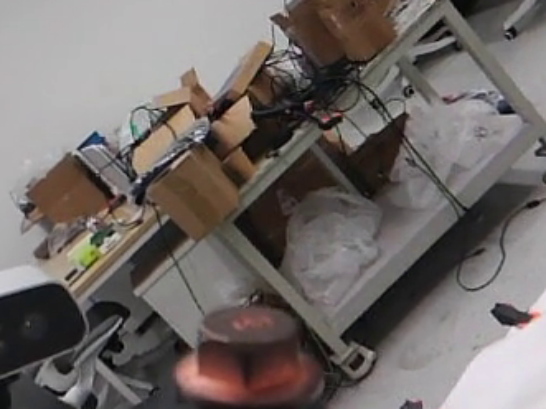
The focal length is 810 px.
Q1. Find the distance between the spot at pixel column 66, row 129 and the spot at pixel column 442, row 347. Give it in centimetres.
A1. 223.0cm

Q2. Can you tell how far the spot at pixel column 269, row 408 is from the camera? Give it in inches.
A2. 4.3in

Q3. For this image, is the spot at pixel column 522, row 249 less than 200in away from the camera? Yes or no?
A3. yes

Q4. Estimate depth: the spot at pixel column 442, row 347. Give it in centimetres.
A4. 228.7cm

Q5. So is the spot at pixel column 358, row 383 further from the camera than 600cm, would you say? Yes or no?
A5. no

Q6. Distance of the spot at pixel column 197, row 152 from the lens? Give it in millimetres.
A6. 2422mm

